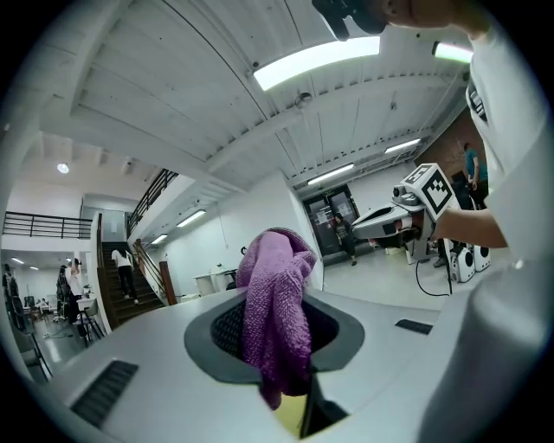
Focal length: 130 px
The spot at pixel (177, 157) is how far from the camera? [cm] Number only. 142.8
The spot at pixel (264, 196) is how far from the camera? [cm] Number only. 285.6
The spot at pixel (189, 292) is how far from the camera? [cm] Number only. 364.7
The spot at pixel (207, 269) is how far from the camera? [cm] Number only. 336.9
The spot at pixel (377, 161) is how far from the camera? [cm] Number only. 319.2
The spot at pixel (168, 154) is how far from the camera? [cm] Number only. 129.0
